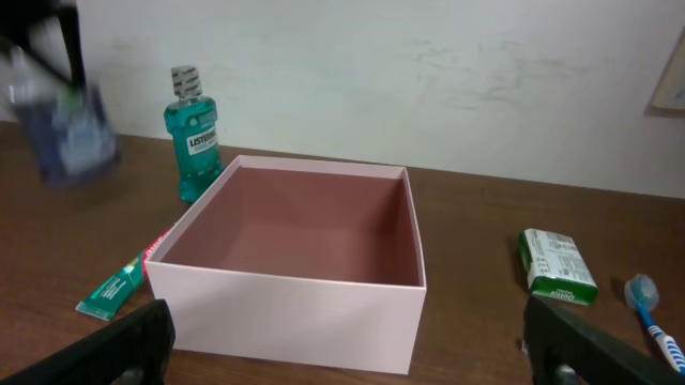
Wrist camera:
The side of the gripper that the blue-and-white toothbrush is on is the right.
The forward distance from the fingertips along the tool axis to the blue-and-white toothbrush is 0.197 m.
